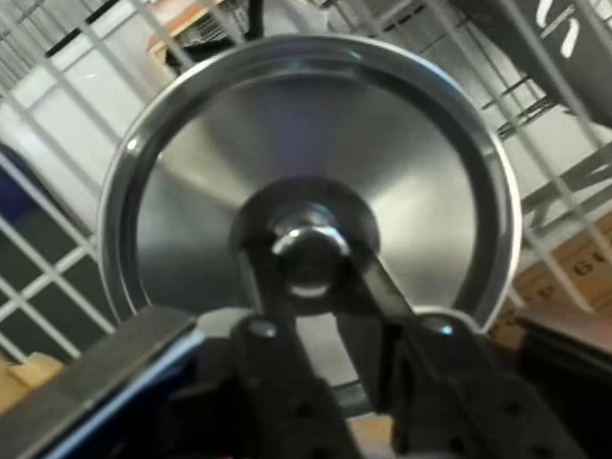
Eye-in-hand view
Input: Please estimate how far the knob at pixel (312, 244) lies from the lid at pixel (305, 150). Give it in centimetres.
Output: Around 2.8 cm
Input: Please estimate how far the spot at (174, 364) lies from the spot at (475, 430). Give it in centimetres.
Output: Around 4.7 cm
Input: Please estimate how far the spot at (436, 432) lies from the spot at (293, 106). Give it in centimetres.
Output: Around 9.7 cm
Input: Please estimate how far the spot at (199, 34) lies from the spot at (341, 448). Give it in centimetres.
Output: Around 55.1 cm
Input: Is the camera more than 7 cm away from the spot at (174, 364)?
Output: Yes
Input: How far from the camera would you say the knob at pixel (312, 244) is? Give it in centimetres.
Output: Around 17.4 cm
